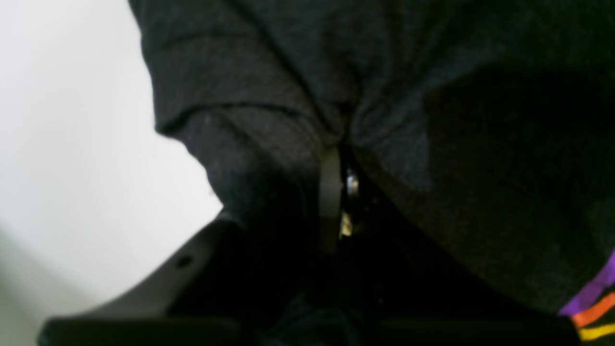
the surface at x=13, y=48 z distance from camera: 14.6 centimetres.
